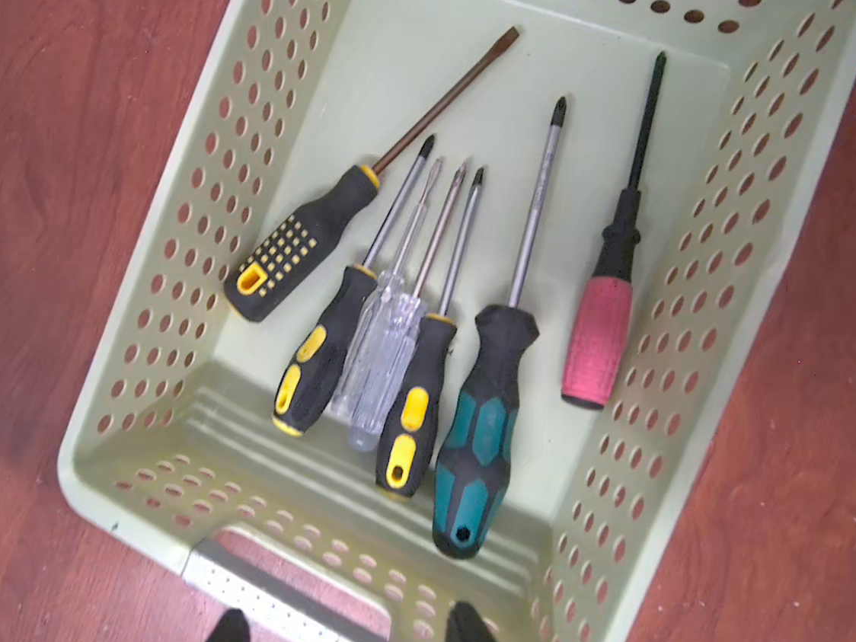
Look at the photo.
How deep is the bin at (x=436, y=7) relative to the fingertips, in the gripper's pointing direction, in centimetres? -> 25.1
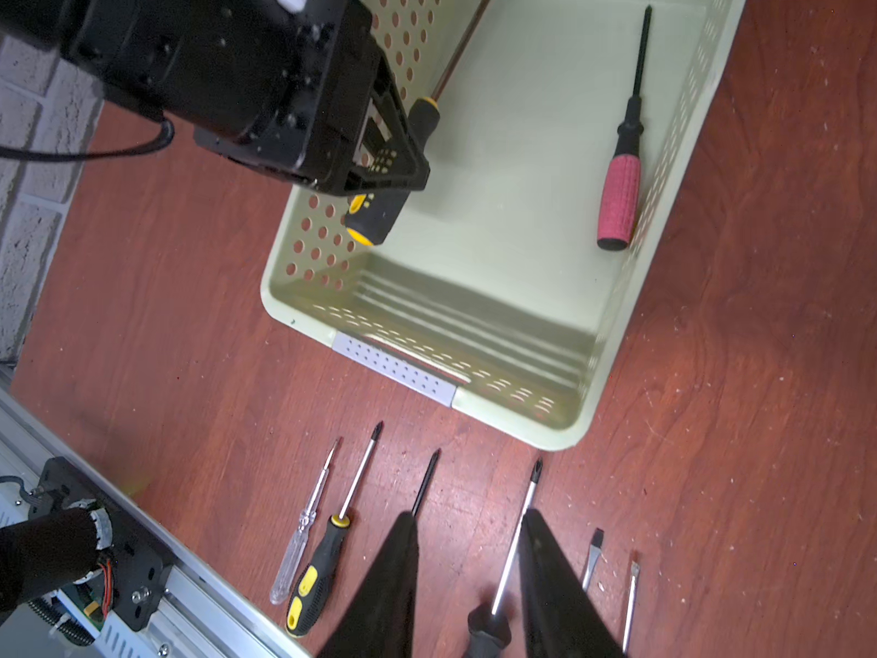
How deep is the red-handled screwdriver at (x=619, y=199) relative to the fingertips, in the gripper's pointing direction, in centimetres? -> 18.0
